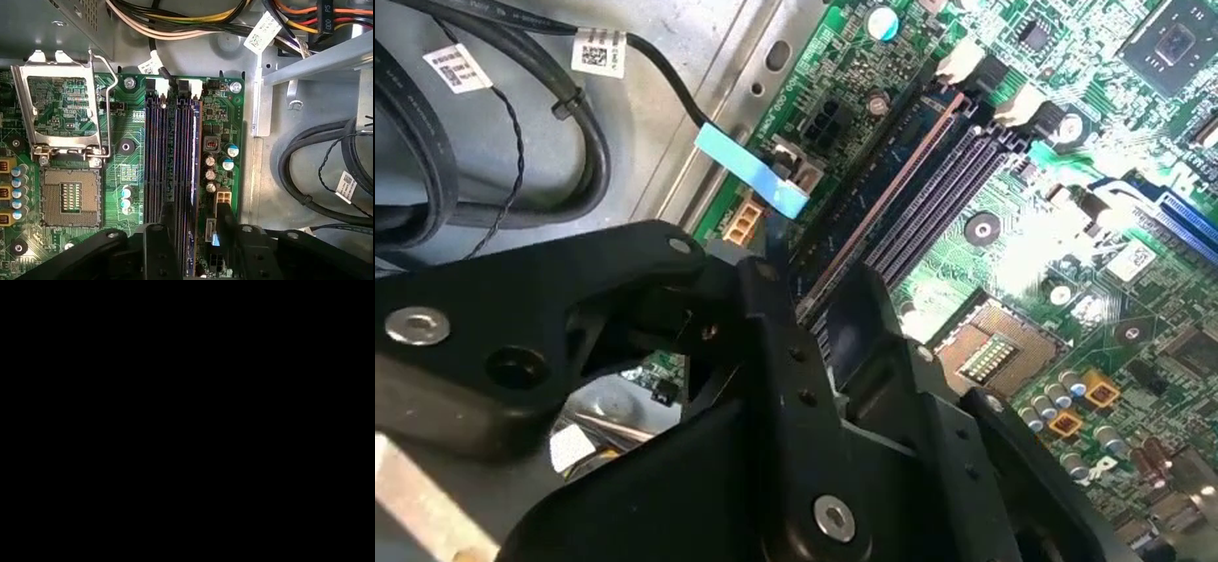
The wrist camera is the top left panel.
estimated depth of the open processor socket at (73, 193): 7.0 inches.
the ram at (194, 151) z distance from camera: 6.8 inches.
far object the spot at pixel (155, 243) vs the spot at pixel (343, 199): The spot at pixel (343, 199).
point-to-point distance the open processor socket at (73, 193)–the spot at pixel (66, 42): 4.0 inches.
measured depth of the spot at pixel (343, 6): 6.5 inches.
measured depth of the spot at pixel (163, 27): 6.7 inches.
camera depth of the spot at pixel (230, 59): 7.4 inches.
